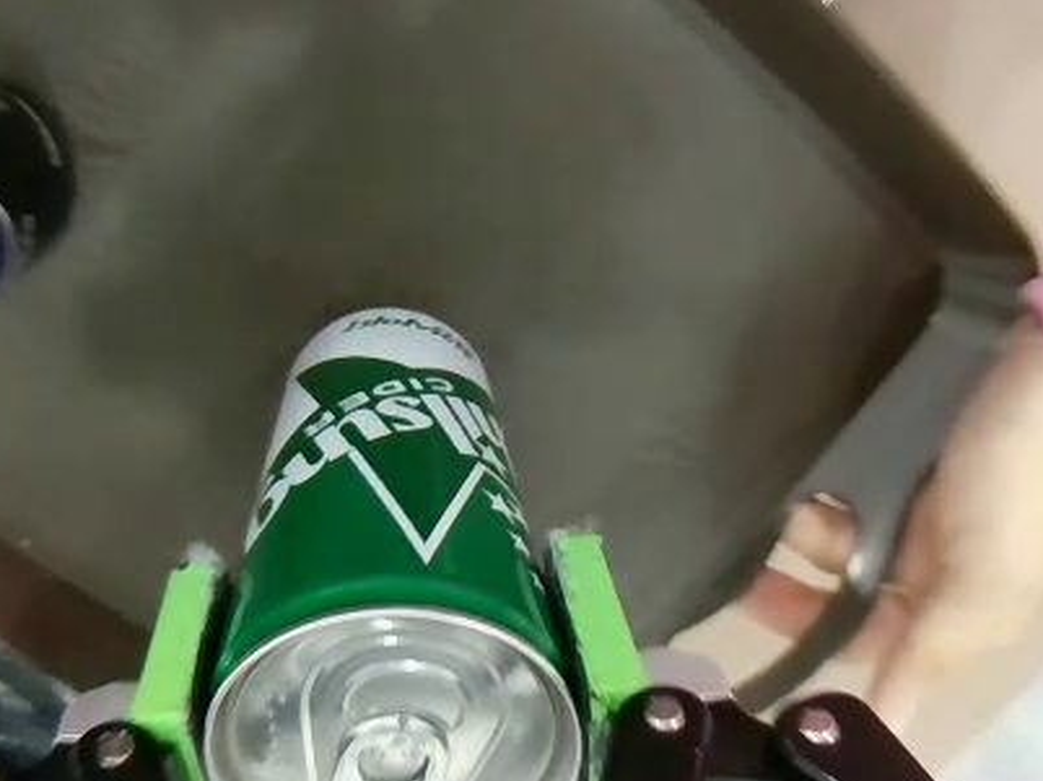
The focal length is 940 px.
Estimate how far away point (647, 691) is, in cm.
10.4
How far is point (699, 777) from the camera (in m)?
0.09
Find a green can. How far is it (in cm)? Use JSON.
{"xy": [395, 559], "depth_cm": 11.7}
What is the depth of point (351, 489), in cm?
13.7
